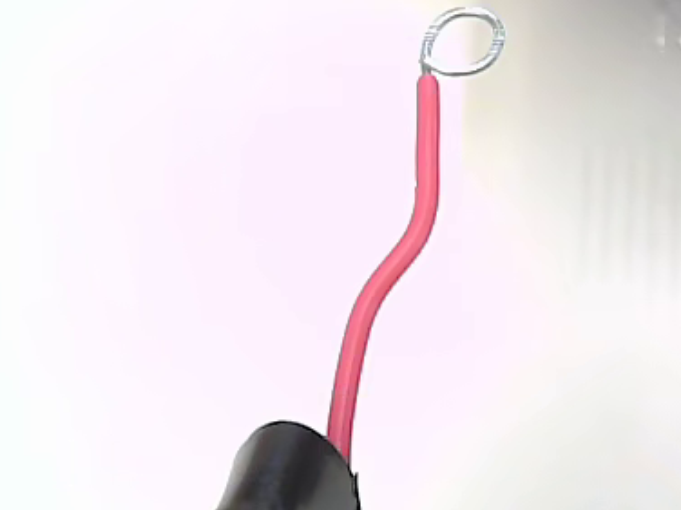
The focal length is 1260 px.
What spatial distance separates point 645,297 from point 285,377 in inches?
3.30

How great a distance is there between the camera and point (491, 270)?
28.5 centimetres

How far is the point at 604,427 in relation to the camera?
0.877ft

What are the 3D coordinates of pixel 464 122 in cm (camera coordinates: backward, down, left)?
(-30.0, -3.2, -3.0)

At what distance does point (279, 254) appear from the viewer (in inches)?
11.70

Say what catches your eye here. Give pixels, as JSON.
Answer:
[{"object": "ring terminal", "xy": [462, 44]}]

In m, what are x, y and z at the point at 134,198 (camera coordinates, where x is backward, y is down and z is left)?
(-0.310, -0.014, 0.052)

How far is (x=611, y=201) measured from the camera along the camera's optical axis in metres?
0.286

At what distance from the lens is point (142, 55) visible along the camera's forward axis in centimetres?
32.5

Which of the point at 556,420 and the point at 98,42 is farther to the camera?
the point at 98,42

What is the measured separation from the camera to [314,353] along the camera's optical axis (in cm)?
28.7

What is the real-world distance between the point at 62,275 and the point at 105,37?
6.9cm

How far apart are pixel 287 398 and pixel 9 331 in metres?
0.075

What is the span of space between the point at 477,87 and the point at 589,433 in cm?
9.0

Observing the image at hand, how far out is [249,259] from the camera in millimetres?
298

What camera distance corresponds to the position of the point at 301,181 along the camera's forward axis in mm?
303
